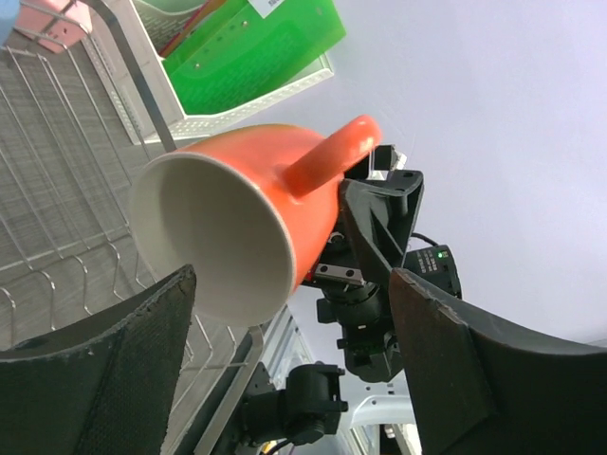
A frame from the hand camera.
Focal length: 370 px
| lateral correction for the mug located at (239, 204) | Left |
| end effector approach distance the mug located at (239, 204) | 1in |
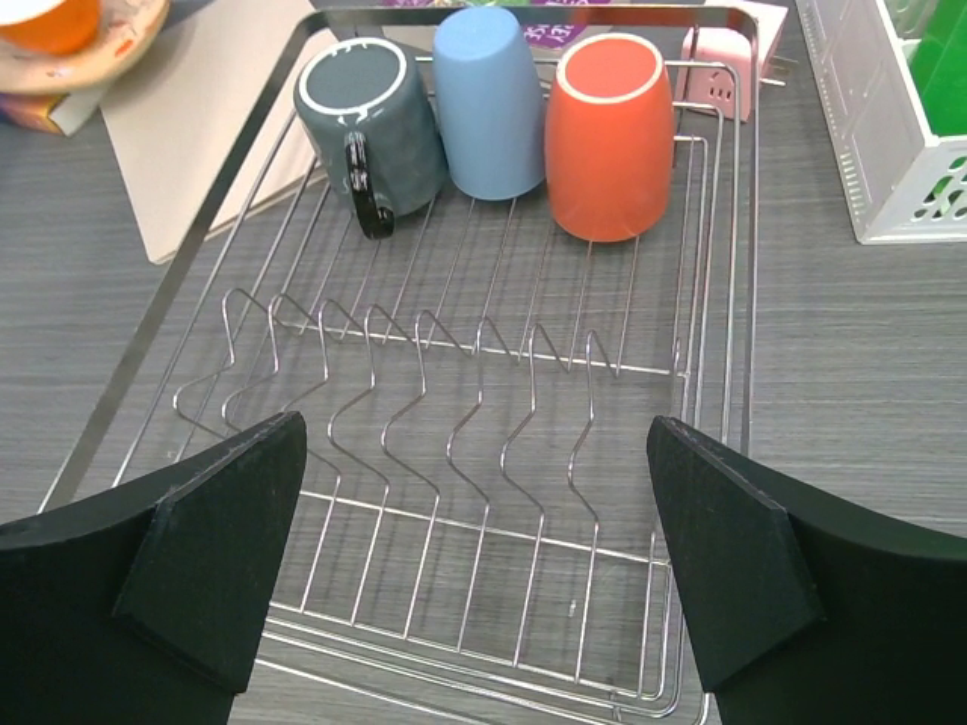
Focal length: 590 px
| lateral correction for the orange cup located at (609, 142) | Right |
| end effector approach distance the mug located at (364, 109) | 10in |
